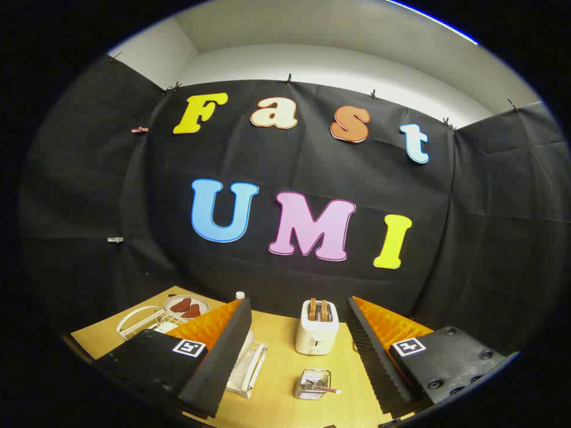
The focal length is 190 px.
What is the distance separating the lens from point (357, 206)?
831 mm

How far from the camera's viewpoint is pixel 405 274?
2.693 feet

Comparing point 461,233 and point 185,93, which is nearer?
point 461,233

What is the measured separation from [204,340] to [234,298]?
0.885 meters

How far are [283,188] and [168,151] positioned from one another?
26.83 inches

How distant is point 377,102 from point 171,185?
48.12 inches

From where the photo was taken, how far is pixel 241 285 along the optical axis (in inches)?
33.16

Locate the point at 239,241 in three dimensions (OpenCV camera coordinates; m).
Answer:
(-0.207, 0.136, 0.844)

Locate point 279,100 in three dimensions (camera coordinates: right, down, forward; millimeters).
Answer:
(-48, -680, 850)

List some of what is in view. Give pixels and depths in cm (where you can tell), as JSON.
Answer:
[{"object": "white dish rack", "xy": [250, 364], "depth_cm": 36.3}, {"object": "white wire rack", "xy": [141, 322]}, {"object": "small white cap", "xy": [239, 295]}, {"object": "white toaster", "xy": [316, 328], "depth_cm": 47.9}, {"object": "small wire basket", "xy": [313, 383]}, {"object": "wooden table", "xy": [279, 339], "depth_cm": 57.9}]

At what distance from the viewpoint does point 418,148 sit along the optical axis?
816 mm

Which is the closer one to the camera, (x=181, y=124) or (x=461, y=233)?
(x=461, y=233)

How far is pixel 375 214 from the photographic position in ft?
2.718

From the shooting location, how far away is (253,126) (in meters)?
0.852

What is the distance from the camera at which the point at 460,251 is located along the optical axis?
71.3 centimetres

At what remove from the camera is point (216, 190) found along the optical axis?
0.850 meters

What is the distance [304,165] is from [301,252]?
1.453 feet
